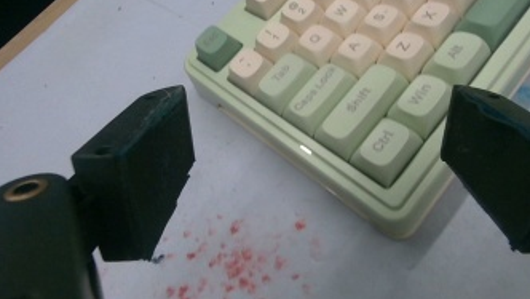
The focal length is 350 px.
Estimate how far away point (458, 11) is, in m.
0.14
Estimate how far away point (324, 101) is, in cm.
14.2
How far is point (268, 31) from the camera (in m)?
0.17
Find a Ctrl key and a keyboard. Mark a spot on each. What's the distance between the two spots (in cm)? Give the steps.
Ctrl key: at (393, 143), depth ≈ 12.4 cm
Keyboard: at (375, 21), depth ≈ 15.3 cm
Offset in the image plane ≈ 5.3 cm
Depth offset = 15.3 − 12.4 = 2.9 cm
Total distance = √(offset in the image plane² + depth offset²) = √(5.3² + 2.9²) = 6.0 cm
